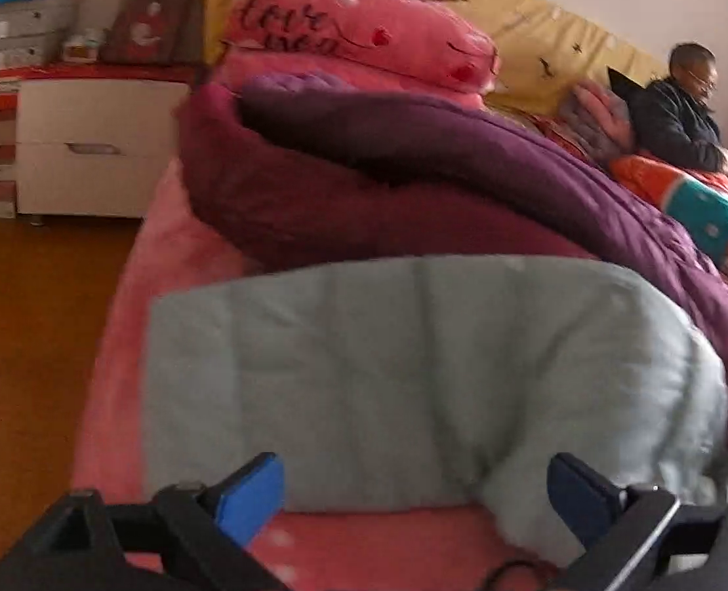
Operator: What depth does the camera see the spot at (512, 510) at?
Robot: 0.198m
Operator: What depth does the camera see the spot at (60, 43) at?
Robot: 1.143m
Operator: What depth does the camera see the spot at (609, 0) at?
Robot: 1.588m
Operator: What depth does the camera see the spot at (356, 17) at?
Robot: 0.964m
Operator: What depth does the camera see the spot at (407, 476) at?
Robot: 0.216m
